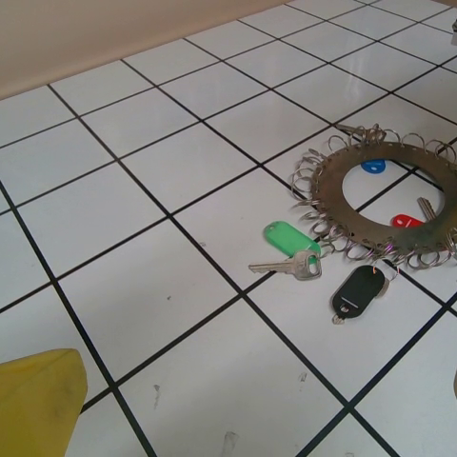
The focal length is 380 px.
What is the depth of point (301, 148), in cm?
37.4
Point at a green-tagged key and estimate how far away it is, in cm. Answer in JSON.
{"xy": [282, 235], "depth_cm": 29.6}
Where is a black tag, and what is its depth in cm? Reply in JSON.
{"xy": [363, 286], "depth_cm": 26.3}
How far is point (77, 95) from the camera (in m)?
0.449
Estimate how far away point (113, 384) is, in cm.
22.7
